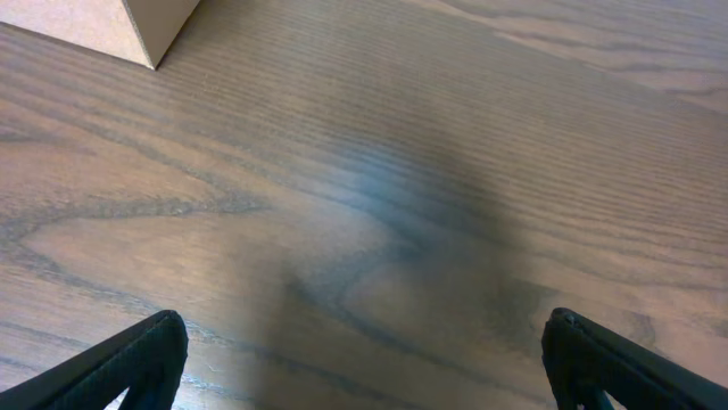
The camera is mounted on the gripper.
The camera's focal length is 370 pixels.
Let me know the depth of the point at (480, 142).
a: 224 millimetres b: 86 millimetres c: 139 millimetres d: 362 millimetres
a

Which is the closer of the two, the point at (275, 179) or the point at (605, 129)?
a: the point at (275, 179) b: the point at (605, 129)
a

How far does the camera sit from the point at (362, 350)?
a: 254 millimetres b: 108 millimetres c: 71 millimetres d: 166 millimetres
d

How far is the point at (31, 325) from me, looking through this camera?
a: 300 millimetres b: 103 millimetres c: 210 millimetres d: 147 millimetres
d

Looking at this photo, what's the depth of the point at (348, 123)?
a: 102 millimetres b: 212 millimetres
b

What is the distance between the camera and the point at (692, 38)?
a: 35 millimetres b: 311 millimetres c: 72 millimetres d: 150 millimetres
b

